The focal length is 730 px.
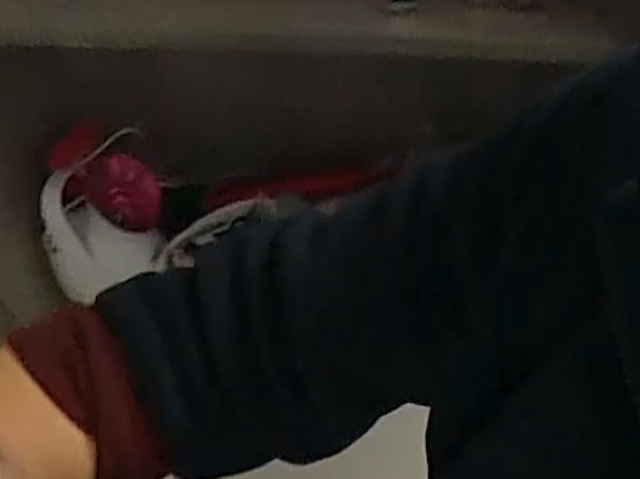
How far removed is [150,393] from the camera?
13.29 inches

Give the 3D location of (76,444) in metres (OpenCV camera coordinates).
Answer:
(-0.102, 0.086, 0.314)

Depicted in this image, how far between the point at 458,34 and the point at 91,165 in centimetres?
44.3

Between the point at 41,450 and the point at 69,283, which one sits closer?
the point at 41,450

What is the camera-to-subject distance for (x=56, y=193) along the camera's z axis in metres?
0.752

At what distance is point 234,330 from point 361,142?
0.536 m

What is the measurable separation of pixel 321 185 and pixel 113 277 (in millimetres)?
252

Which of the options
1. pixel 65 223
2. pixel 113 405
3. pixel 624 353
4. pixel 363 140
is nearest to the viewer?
pixel 624 353

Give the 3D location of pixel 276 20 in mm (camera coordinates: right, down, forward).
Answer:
(-30, -154, 514)

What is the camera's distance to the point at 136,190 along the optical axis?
2.502 ft

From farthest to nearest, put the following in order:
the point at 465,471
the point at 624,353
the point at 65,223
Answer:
the point at 65,223
the point at 465,471
the point at 624,353

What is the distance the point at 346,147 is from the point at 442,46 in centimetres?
40.3

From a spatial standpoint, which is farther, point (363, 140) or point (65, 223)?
point (363, 140)

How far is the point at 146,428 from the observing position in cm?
33.7

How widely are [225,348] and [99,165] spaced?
468 mm

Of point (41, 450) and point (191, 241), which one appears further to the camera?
point (191, 241)

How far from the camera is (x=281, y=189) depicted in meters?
0.845

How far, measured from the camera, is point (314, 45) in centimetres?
47.9

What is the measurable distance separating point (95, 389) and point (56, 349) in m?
0.024

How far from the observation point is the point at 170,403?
0.340 metres

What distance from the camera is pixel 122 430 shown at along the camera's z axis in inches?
13.15

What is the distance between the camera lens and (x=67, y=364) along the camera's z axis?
1.075ft

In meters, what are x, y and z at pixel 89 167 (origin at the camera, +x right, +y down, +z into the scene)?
(-0.235, -0.074, 0.763)
